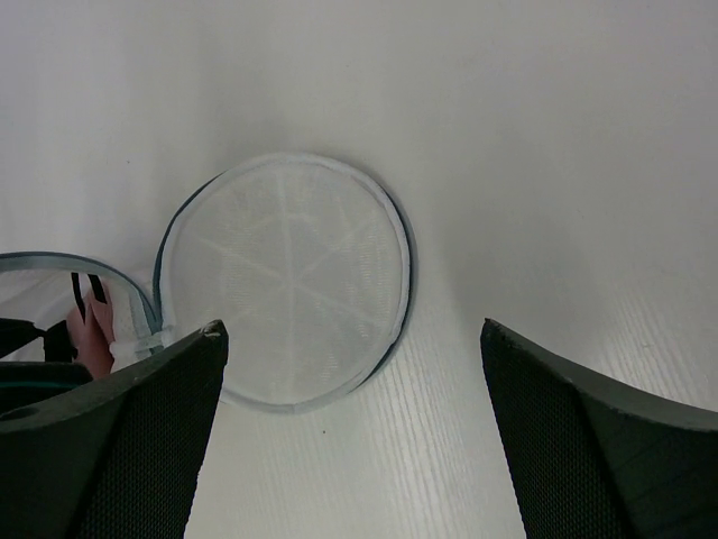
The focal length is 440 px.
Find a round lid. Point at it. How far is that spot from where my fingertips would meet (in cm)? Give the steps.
Where the fingertips would meet: at (351, 332), depth ≈ 14.9 cm
Round lid: at (287, 249), depth ≈ 30.0 cm
Forward = object depth − fingertip depth = 30.0 − 14.9 = 15.1 cm
Right of the fingertips ≈ -4.5 cm
Down from the fingertips ≈ -3.5 cm
Total distance = √(forward² + right² + down²) = √(15.1² + (-4.5)² + (-3.5)²) = 16.1 cm
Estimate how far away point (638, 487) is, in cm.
6.7
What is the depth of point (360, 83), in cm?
29.0
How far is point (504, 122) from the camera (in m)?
0.25
